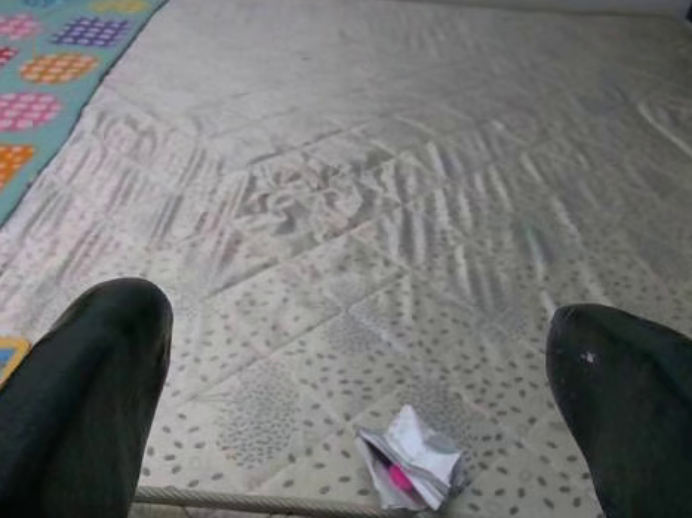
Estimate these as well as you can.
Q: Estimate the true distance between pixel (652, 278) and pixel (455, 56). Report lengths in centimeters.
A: 66.5 centimeters
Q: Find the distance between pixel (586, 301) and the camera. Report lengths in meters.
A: 0.624 meters
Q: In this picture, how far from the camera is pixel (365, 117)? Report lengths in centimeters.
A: 92.6 centimeters
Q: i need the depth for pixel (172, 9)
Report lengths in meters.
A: 1.271 meters
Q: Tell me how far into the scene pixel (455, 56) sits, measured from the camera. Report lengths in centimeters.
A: 117.5 centimeters
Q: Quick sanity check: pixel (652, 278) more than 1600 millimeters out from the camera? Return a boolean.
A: false
